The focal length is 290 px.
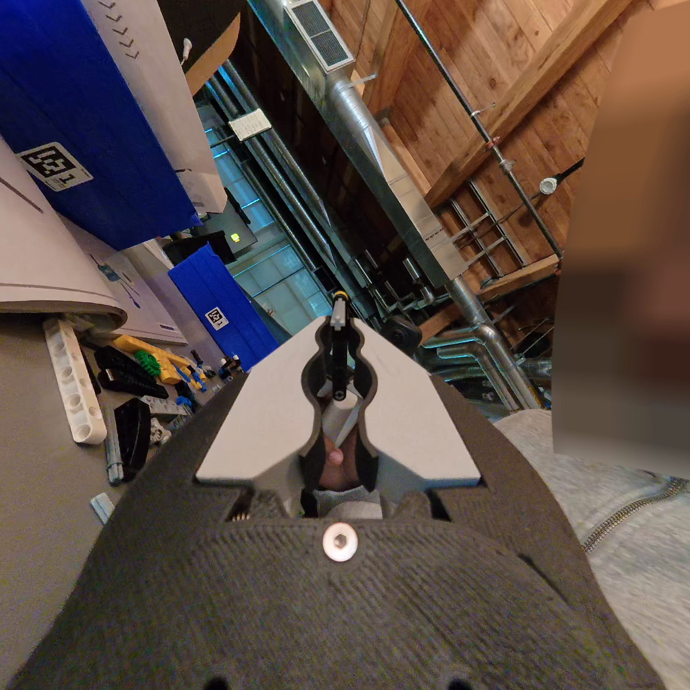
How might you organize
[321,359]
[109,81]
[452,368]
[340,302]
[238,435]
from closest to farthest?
[238,435], [321,359], [340,302], [109,81], [452,368]

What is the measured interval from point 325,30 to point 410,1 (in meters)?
0.789

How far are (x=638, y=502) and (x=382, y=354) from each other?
0.257 meters

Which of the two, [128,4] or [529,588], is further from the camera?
[128,4]

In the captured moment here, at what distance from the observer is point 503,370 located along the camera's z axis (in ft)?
9.059

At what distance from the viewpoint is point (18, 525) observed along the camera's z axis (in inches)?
3.15

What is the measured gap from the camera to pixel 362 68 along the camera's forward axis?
334.4 centimetres

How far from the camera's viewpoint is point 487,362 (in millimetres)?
2966

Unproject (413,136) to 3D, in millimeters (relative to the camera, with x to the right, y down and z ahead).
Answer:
(784, -2390, 3317)

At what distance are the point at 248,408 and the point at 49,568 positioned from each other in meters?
0.070

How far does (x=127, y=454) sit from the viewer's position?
0.127m

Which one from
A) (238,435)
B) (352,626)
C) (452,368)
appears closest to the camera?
(352,626)

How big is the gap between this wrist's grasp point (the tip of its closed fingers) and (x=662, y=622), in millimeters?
236

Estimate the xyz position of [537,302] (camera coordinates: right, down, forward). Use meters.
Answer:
(2.089, -0.461, 3.136)

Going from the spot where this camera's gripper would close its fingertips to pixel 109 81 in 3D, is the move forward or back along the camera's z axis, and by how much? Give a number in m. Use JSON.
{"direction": "forward", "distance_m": 0.028}

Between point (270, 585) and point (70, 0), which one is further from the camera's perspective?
point (70, 0)

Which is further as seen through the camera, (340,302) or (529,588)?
(340,302)

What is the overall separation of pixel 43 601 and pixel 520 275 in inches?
130.76

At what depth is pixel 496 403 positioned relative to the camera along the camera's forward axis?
3.475m

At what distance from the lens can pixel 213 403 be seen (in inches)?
3.27

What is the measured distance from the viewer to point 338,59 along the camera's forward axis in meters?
2.644

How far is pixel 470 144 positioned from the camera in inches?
95.41

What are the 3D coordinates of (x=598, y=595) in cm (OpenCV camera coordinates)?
(4.2, 4.1, 4.8)

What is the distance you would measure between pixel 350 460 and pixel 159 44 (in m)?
0.336

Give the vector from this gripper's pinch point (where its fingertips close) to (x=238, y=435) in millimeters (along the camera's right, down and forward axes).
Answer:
(-27, 37, -79)

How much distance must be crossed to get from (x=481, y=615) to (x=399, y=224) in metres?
3.324

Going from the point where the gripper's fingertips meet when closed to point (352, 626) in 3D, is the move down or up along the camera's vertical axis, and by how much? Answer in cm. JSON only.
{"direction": "down", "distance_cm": 5.4}
